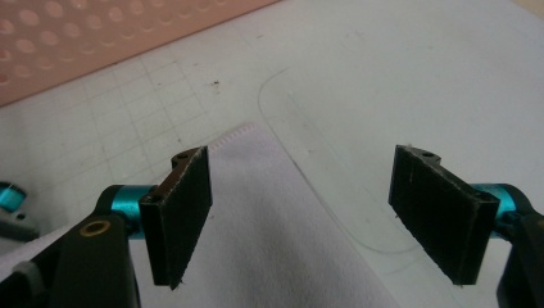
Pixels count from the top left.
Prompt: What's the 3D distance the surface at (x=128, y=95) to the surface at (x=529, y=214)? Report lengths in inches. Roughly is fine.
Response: About 9in

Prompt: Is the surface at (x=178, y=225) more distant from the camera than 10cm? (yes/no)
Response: No

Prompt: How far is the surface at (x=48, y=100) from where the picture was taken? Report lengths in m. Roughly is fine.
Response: About 0.21m

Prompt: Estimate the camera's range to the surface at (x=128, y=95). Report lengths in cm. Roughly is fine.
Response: About 21cm

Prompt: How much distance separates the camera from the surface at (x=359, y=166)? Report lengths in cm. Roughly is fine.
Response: About 17cm

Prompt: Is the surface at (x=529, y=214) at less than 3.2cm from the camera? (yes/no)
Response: No

